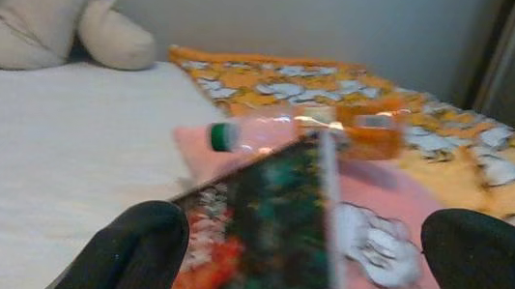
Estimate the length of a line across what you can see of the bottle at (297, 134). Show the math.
Physical span ~ 17.1 cm
Edge pixels: (210, 141), (401, 126)
Apparent span = sqrt((401 - 210)**2 + (141 - 126)**2) = 192 px
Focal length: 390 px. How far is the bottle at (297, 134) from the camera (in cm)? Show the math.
Distance from the camera = focal length * physical span / apparent span = 390 * 17.1 / 192 = 34.7 cm
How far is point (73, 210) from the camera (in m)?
0.477
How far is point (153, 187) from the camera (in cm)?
54.7
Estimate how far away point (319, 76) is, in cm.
122.7
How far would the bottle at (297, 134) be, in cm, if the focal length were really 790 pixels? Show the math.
Distance from the camera = focal length * physical span / apparent span = 790 * 17.1 / 192 = 70.4 cm
